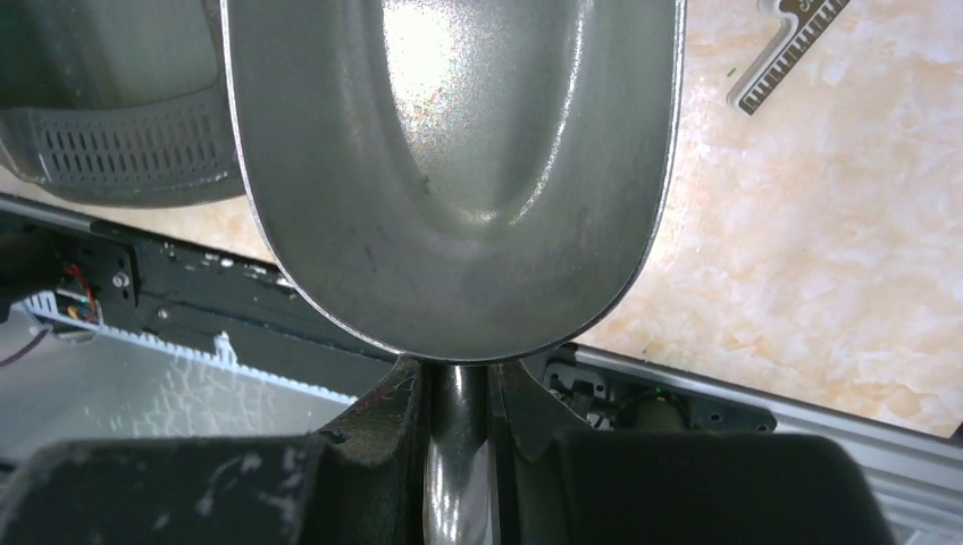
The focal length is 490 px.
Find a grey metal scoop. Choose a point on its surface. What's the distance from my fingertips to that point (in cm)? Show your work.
Where the fingertips would meet: pixel (468, 343), depth ~ 14.9 cm
Grey metal scoop: pixel (455, 125), depth ~ 12.0 cm
Ahead = object depth - fingertip depth = 12.0 - 14.9 = -2.9 cm
Right of the fingertips ~ -0.2 cm
Down from the fingertips ~ -5.7 cm
Distance = sqrt(ahead**2 + right**2 + down**2) = sqrt((-2.9)**2 + (-0.2)**2 + (-5.7)**2) = 6.4 cm
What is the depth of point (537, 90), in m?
0.114
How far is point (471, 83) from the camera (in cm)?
11.5
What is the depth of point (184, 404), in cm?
54.3
